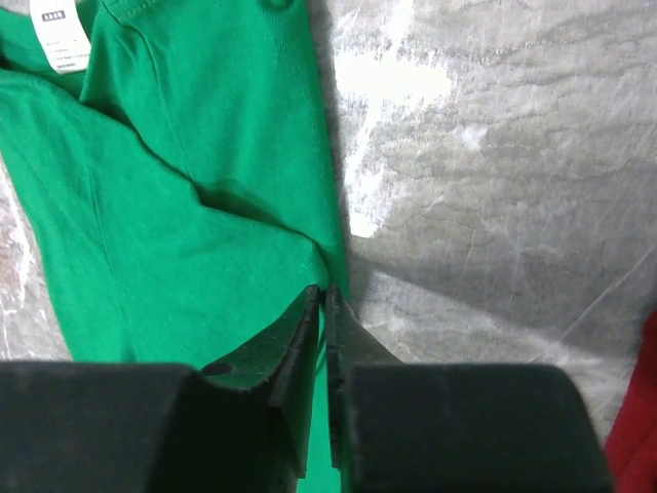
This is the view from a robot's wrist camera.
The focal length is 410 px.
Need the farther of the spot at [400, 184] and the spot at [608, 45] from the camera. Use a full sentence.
Given the spot at [400, 184] and the spot at [608, 45], the farther one from the lens is the spot at [400, 184].

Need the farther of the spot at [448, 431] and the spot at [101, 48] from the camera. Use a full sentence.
Given the spot at [448, 431] and the spot at [101, 48], the farther one from the lens is the spot at [101, 48].

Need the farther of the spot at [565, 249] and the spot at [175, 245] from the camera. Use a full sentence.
Given the spot at [565, 249] and the spot at [175, 245], the farther one from the lens is the spot at [175, 245].

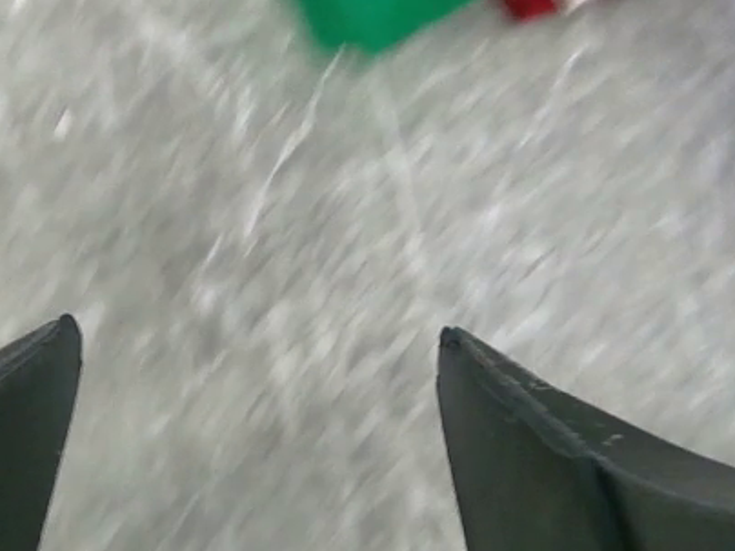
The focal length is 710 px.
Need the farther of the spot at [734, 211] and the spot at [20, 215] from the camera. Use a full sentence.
Given the spot at [734, 211] and the spot at [20, 215], the farther one from the lens is the spot at [734, 211].

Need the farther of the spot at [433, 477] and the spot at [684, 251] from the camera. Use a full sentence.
Given the spot at [433, 477] and the spot at [684, 251], the farther one from the lens is the spot at [684, 251].

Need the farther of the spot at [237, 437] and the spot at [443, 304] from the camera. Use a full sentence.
Given the spot at [237, 437] and the spot at [443, 304], the farther one from the lens is the spot at [443, 304].

